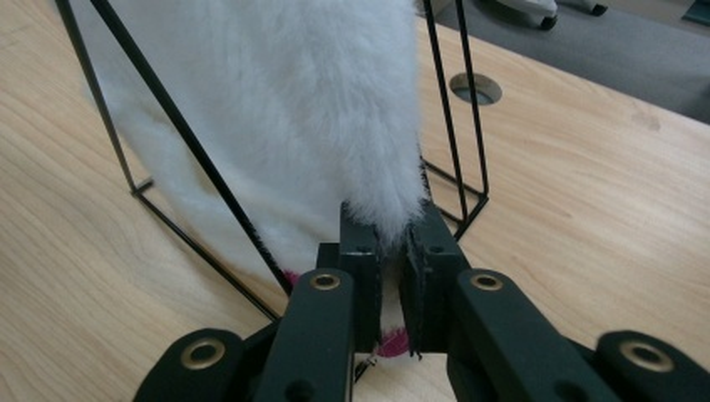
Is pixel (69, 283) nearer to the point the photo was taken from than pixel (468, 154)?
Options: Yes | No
Yes

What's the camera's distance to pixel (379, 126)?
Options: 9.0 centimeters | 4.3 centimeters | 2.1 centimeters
9.0 centimeters

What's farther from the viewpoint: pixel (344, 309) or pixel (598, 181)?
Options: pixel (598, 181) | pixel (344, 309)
pixel (598, 181)

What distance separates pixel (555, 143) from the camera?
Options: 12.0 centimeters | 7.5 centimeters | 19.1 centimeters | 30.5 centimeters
30.5 centimeters

